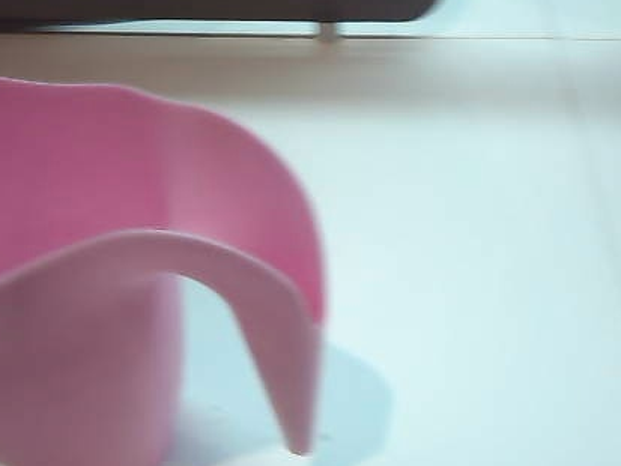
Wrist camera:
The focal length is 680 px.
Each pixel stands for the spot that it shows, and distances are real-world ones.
The point at (248,268) and the point at (579,332) sit about twenty-eight centimetres from each other.
Of the point at (445,262) and the point at (564,453), the more distant from the viewpoint is the point at (445,262).
Of the point at (603,384) and the point at (399,45), the one in front from the camera's view is the point at (603,384).
Depth comparison of the point at (248,268) and the point at (15,148): the farther is the point at (15,148).
The camera is separated from the point at (579,332) by forty centimetres.
A straight line from the point at (399,45) to the point at (564,453) would be thirty-nine centimetres long.
